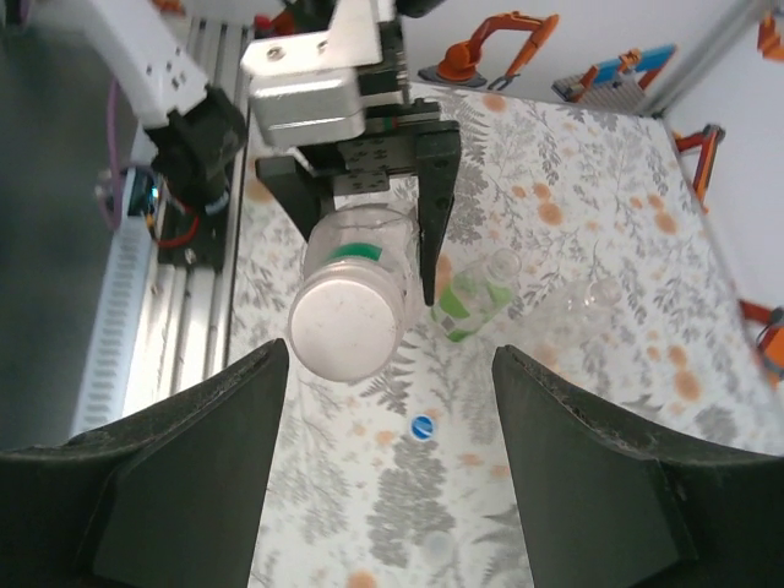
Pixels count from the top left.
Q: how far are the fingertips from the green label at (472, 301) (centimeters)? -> 33.8 cm
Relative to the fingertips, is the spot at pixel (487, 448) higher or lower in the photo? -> lower
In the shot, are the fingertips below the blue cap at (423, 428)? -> no
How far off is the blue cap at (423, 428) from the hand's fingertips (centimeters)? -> 39.0 cm
